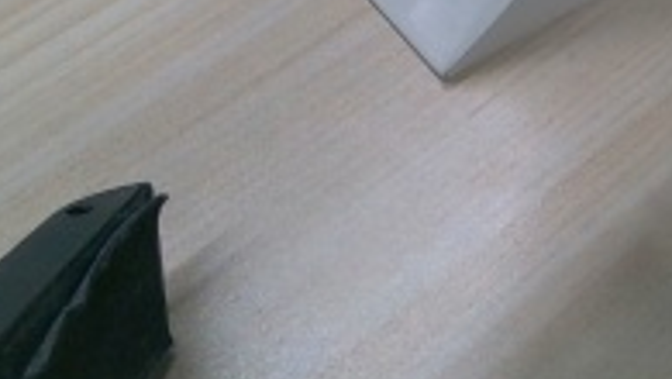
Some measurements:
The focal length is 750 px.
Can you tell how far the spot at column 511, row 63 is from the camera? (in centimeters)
12.6 centimeters

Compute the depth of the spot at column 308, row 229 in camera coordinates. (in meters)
0.113 meters

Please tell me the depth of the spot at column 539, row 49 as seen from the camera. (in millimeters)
128 millimeters

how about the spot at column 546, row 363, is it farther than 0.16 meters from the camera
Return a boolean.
False

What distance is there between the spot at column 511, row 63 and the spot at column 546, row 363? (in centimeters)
5.2 centimeters

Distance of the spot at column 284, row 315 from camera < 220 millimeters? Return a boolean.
True

